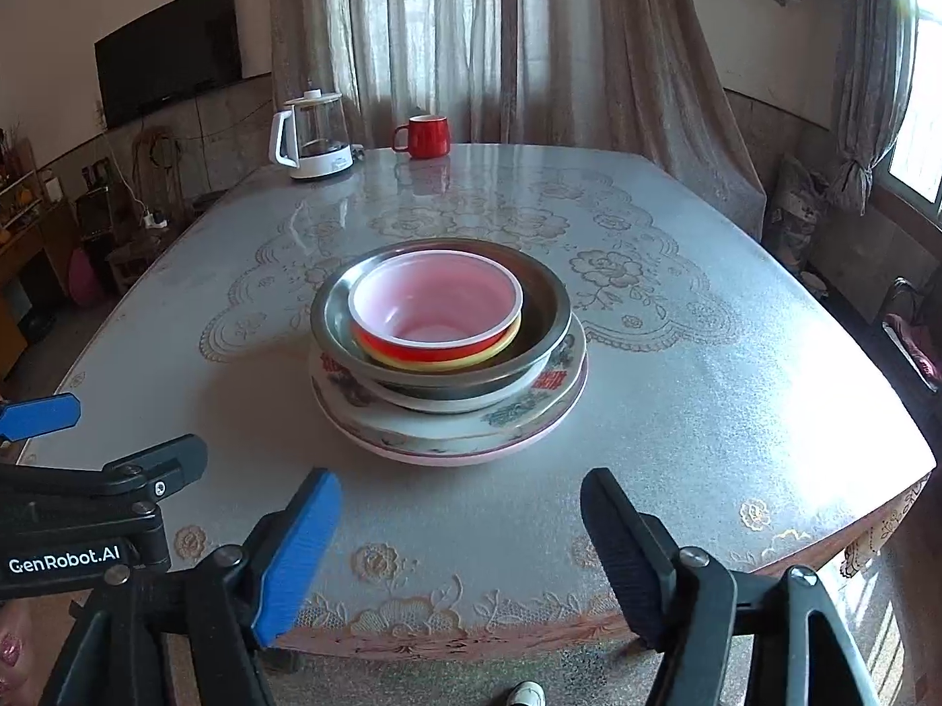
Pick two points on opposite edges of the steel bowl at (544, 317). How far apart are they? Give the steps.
Physical span ≈ 16.9 cm
Opposite edges: (310, 318), (570, 318)
Span in pixels = 570 - 310 = 260 px
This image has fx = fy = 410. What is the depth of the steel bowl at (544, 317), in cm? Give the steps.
Depth = focal length × physical span / span in pixels = 410 × 16.9 / 260 = 26.6 cm
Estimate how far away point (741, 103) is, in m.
1.675
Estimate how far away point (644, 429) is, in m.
0.277
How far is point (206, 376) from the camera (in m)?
0.322
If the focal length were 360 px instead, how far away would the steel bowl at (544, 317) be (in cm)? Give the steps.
Depth = focal length × physical span / span in pixels = 360 × 16.9 / 260 = 23.4 cm
